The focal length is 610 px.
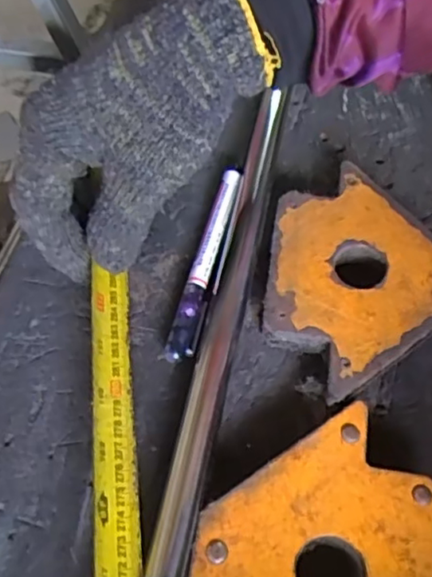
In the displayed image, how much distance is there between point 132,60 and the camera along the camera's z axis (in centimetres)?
27.2

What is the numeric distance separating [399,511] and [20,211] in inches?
8.63

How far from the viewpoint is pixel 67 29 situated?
64.0 cm

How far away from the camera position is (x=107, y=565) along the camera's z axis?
0.795ft

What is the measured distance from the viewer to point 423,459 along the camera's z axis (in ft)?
0.940

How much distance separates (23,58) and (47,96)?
1.466ft

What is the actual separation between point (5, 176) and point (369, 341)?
2.434ft

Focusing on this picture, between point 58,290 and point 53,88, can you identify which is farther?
point 58,290

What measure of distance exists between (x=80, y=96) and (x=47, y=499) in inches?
7.04

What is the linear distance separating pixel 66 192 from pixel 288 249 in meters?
0.119

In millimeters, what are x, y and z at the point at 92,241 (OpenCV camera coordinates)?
(-61, -23, 308)

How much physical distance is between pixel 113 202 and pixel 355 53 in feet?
0.444

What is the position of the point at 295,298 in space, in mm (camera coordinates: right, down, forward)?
(41, 5, 314)

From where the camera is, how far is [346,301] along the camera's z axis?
1.029ft

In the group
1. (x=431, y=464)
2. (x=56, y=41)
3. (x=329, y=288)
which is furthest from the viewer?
(x=56, y=41)

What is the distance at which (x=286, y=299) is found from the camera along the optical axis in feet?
1.029

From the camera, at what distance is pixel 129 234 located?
0.304 meters

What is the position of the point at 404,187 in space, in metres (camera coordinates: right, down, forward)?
(0.119, -0.063, 0.383)

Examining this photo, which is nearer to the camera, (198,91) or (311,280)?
(198,91)

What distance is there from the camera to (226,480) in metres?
0.267

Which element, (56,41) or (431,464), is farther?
(56,41)

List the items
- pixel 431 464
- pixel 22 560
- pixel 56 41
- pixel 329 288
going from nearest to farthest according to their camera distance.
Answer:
pixel 22 560
pixel 431 464
pixel 329 288
pixel 56 41

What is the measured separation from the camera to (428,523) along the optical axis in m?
0.254
